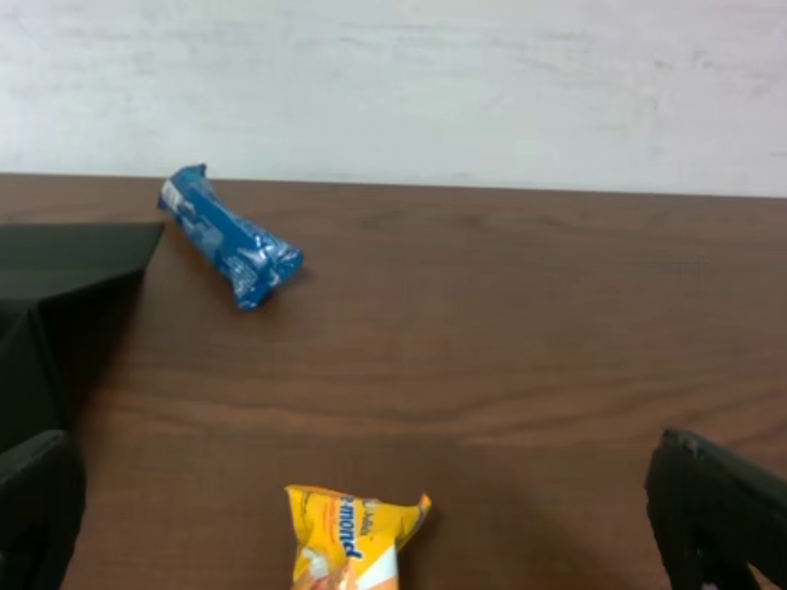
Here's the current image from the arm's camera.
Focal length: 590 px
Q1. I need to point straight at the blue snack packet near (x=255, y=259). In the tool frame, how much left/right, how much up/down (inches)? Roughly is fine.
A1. 3 inches left, 4 inches down

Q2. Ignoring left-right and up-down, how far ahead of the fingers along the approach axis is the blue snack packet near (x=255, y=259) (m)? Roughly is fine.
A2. ~0.31 metres

